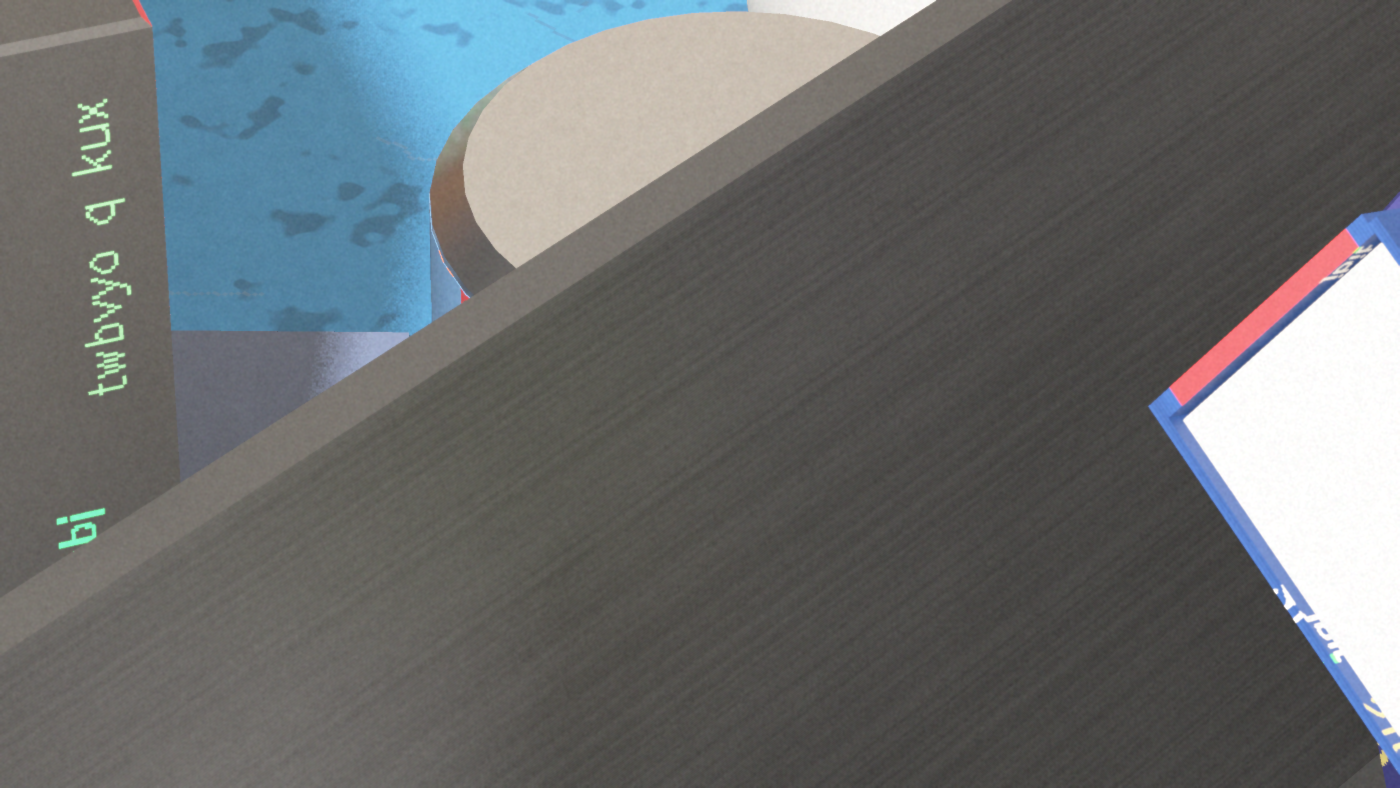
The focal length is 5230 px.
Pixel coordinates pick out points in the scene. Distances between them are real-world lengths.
What is the Euclidean distance between the spot at pixel column 370, row 390 and the spot at pixel column 525, row 535? Answer in a sentence.
=> The 3D distance between the spot at pixel column 370, row 390 and the spot at pixel column 525, row 535 comes to 3.3 cm.
For this image, determine the depth of the spot at pixel column 420, row 265. Answer in a sentence.
=> The spot at pixel column 420, row 265 lies at roughly 78.7 cm from the camera.
Find the distance between the spot at pixel column 643, row 665 and the spot at pixel column 210, row 660. Answer in a sentence.
=> The segment joining the spot at pixel column 643, row 665 and the spot at pixel column 210, row 660 has a length of 7.2 cm.
How far does the camera sit from the spot at pixel column 288, row 399? Answer in a sentence.
=> From where the picture was taken, the spot at pixel column 288, row 399 is about 66.2 cm away.
Give me the depth of the spot at pixel column 525, row 535. Answer in a sentence.
=> The depth of the spot at pixel column 525, row 535 is 51.7 cm.
Estimate how far the spot at pixel column 420, row 265 lies from the spot at pixel column 614, row 613 in the physical scene. Answer in a sentence.
=> The direct distance between the spot at pixel column 614, row 613 and the spot at pixel column 420, row 265 works out to 25.6 cm.
Quick one: depth of the spot at pixel column 614, row 613? Answer in a sentence.
=> The camera is separated from the spot at pixel column 614, row 613 by 53.6 cm.
Can you tell if the spot at pixel column 370, row 390 is more than 93 cm away from the camera? Answer yes or no.
=> no
